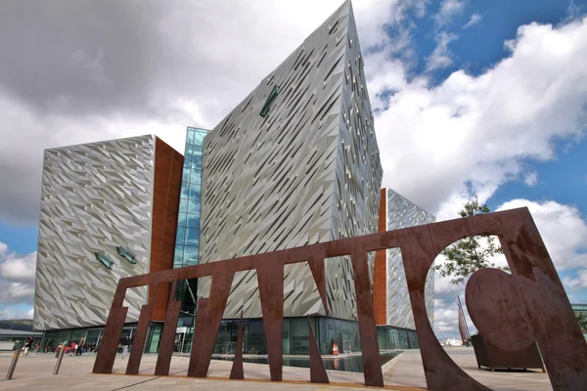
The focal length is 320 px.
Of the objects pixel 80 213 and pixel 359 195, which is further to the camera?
pixel 80 213

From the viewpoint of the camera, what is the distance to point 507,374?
8234 millimetres

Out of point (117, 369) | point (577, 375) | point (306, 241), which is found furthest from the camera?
point (306, 241)

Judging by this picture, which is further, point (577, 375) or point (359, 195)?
point (359, 195)

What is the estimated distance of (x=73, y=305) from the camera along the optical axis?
30656mm

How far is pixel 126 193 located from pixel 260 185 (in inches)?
639

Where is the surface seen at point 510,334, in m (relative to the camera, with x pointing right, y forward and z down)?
(3.66, 5.40, 2.36)

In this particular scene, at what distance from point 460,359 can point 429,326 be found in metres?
11.8

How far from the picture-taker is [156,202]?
1304 inches

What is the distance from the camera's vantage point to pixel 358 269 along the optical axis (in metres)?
7.00

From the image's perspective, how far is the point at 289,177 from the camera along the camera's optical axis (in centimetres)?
2256

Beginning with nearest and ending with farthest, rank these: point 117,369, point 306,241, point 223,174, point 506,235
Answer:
point 506,235 < point 117,369 < point 306,241 < point 223,174

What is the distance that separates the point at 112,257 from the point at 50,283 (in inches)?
341

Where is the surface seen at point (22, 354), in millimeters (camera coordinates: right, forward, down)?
(-20826, 24594, 12240)

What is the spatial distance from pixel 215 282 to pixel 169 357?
246cm

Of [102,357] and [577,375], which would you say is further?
[102,357]

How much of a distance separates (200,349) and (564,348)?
7741mm

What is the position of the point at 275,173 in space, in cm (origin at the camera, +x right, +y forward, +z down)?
(-136, 2402, -165)

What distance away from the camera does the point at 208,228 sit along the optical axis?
32.1 m

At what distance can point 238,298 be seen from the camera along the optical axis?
22812 mm

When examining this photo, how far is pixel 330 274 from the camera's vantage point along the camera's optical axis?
745 inches

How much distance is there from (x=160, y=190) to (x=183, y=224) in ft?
14.4

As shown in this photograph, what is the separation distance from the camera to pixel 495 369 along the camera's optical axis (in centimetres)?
930
